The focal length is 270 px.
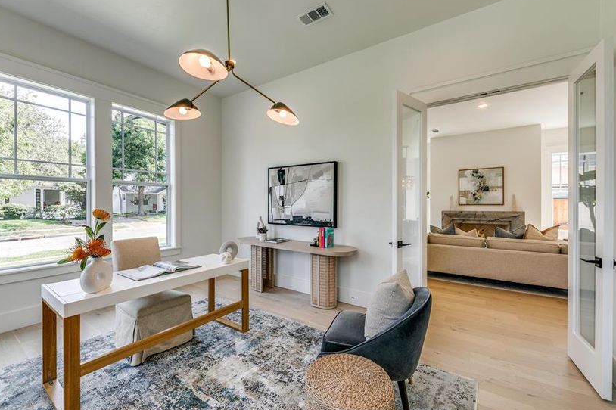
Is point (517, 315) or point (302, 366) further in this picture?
point (517, 315)

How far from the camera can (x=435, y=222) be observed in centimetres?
760

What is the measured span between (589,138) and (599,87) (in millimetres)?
442

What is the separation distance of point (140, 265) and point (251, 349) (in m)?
1.35

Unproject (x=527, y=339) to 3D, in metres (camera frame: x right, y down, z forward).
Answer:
(2.12, 1.30, 2.72)

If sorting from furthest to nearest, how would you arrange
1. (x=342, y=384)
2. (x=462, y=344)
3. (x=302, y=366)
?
(x=462, y=344) > (x=302, y=366) > (x=342, y=384)

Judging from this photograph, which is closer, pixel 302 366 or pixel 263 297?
pixel 302 366

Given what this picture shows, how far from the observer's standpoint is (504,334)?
2806mm

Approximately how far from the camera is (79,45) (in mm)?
3212

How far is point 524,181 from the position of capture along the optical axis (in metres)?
6.59

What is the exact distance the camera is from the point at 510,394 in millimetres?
1956

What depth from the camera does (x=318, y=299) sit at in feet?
11.4

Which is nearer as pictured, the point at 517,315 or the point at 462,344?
the point at 462,344

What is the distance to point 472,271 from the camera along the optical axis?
442 cm

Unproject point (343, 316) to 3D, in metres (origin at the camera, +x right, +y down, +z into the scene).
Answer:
(0.27, 0.85, 2.09)

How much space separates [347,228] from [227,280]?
2.34m

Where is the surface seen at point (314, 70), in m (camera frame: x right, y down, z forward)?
(0.09, -1.95, 3.95)

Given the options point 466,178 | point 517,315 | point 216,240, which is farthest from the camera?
point 466,178

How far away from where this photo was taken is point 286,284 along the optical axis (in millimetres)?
4260

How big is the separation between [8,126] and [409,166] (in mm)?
4270

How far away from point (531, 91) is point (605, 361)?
14.0ft

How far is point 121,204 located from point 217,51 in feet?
8.04

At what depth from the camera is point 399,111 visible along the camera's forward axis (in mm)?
2715
